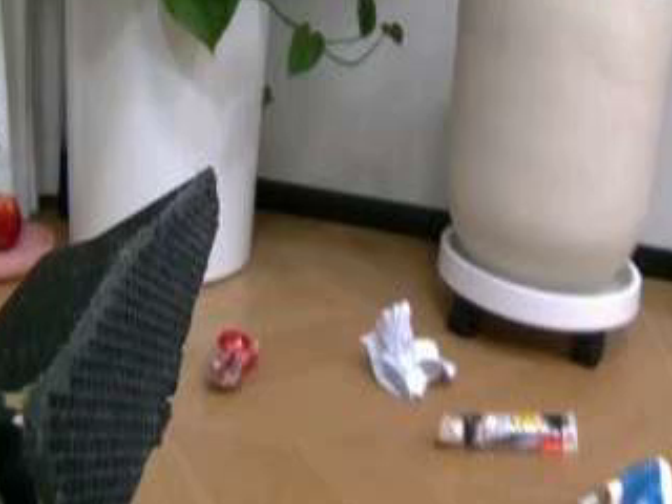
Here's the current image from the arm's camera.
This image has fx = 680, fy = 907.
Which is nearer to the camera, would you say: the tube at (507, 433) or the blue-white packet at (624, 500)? the blue-white packet
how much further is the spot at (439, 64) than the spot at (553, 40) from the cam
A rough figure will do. 0.58 m
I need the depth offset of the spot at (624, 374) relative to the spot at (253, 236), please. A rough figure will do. -0.43 m
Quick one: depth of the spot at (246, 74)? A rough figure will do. 1.30 m
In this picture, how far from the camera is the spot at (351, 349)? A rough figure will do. 1.17 m
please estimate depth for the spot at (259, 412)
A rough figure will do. 0.99 m
